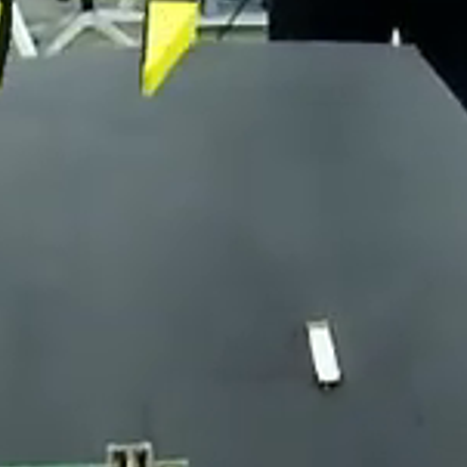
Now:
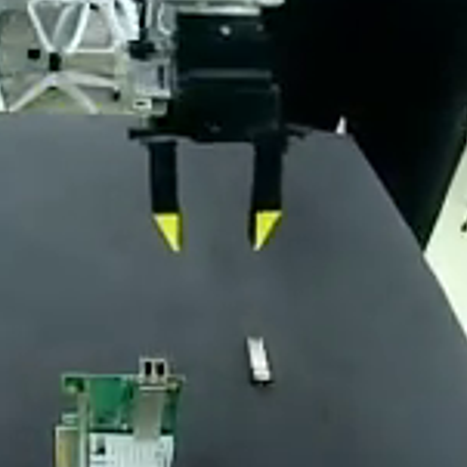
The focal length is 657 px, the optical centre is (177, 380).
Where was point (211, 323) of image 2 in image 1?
[255, 309]
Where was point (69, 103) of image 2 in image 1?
[108, 42]
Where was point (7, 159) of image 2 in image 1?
out of view
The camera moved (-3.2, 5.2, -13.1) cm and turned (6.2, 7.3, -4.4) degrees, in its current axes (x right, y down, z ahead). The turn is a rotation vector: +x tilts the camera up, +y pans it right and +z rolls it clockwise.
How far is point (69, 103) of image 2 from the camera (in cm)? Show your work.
In image 1: (108, 42)
Lens distortion: too large to triangulate
Estimated depth ≈ 249.6 cm
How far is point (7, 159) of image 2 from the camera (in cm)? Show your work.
In image 1: out of view, so can't triangulate
Estimated depth ≈ 76.6 cm
